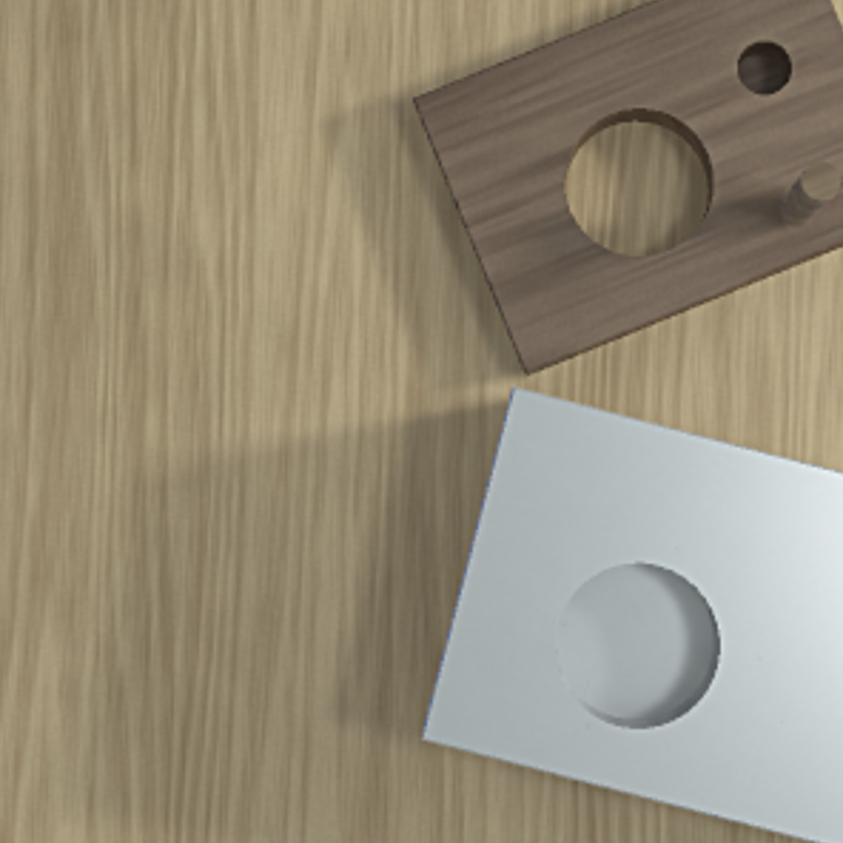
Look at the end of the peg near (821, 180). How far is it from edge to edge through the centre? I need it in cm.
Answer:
0.7
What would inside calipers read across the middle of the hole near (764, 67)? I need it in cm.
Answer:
1.1
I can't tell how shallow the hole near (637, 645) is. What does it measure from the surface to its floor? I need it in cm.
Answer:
1.3
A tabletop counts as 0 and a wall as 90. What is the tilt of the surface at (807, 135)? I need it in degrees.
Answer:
0
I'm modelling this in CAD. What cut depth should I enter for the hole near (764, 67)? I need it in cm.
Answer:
1.2
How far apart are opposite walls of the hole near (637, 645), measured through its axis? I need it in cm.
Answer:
3.0
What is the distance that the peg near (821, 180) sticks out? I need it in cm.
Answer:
3.3
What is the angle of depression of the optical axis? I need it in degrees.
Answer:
85
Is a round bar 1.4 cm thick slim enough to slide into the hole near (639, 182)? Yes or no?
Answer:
Yes
